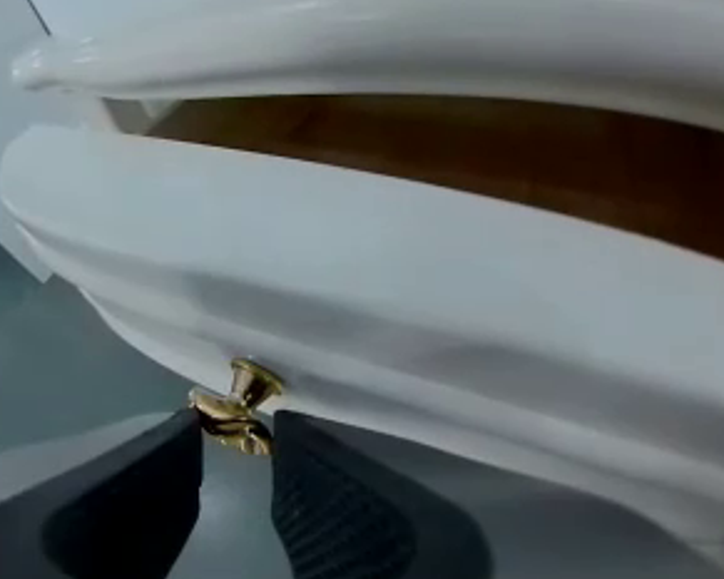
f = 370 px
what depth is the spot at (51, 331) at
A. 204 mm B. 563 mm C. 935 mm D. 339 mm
C. 935 mm
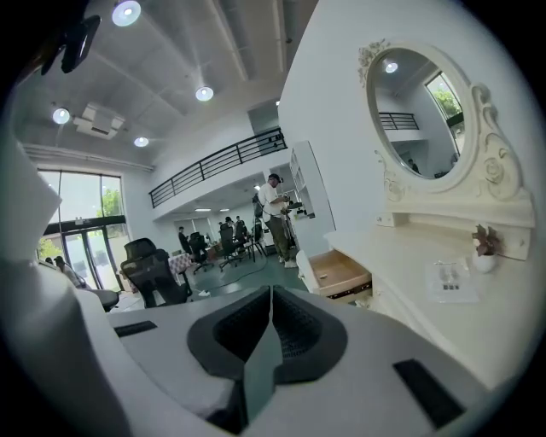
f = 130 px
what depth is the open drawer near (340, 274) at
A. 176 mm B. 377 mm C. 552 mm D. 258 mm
C. 552 mm
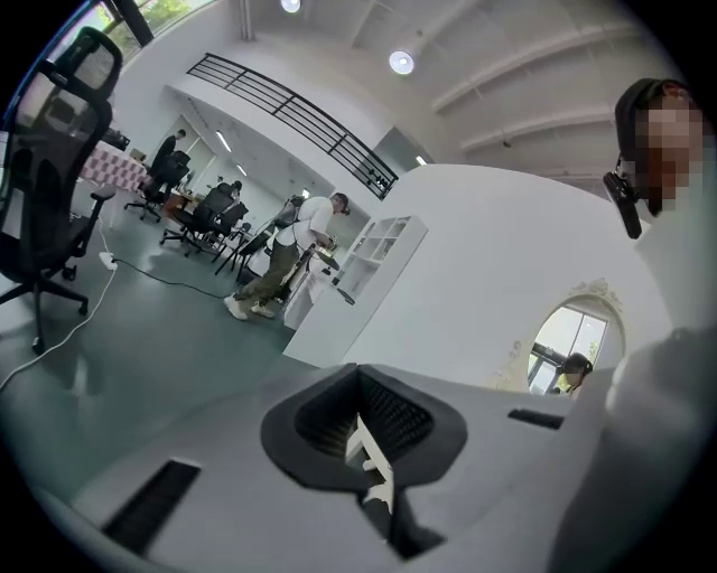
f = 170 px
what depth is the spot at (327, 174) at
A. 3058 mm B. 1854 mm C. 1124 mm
A. 3058 mm
